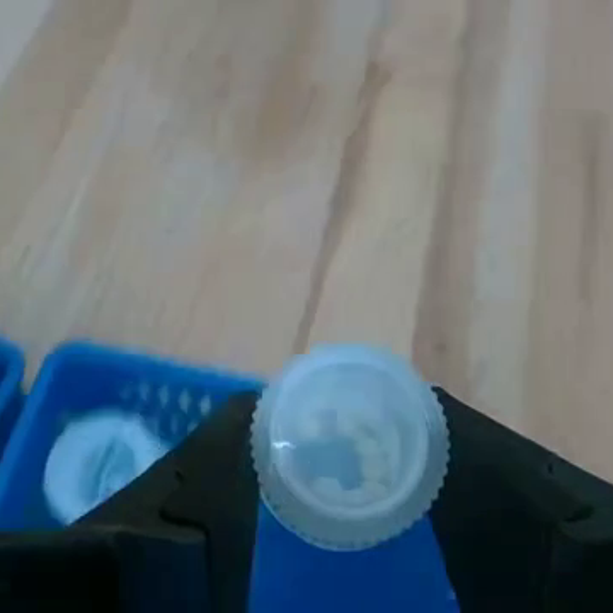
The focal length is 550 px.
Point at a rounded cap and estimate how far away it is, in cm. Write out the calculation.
Pixel: (348, 419)
Opposite edges: (349, 346), (349, 549)
Span in the image = 549 - 346 = 203 px
Real span ≈ 3.1 cm
Distance = focal length * real span / span in the image = 550 * 3.1 / 203 = 8.4 cm
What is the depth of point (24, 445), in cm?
16.1
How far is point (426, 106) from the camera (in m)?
0.291
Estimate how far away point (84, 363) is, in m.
0.169
